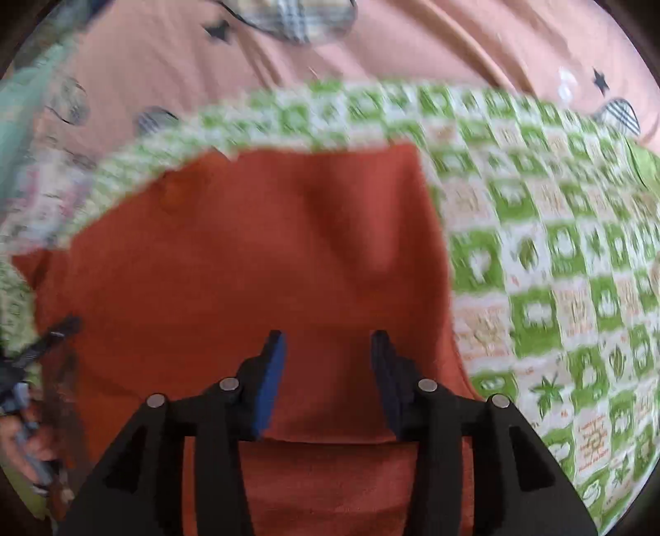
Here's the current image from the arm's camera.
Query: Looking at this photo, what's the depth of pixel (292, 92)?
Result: That's 25.9 cm.
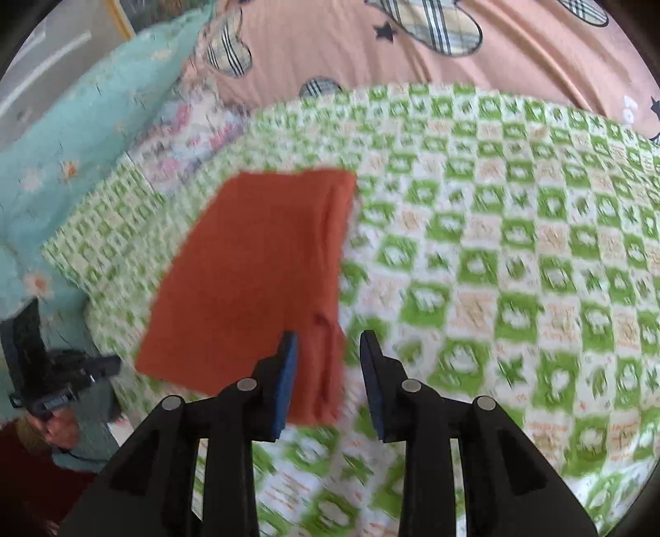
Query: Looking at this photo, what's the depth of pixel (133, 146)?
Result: That's 48.6 cm.
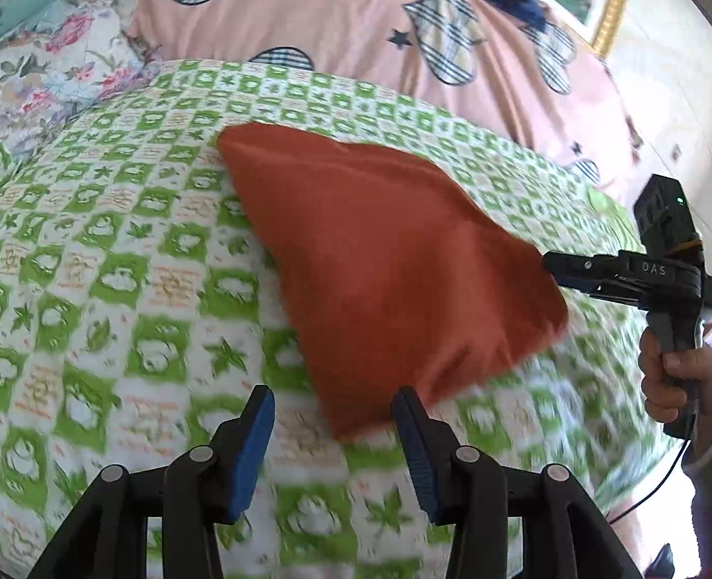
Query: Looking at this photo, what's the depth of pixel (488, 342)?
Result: That's 20.7 cm.
